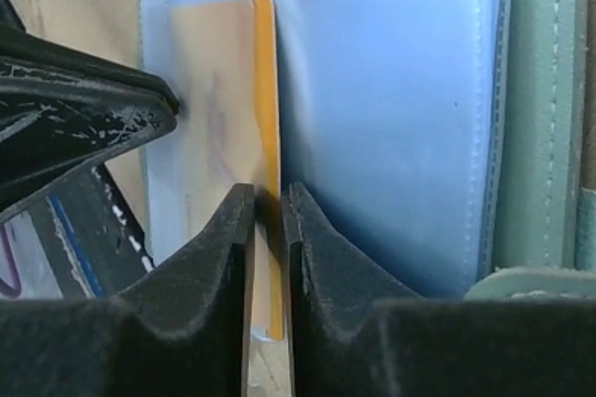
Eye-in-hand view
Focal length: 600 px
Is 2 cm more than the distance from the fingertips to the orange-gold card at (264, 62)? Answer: no
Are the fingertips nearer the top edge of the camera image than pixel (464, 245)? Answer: yes
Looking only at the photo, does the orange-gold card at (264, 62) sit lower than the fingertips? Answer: no
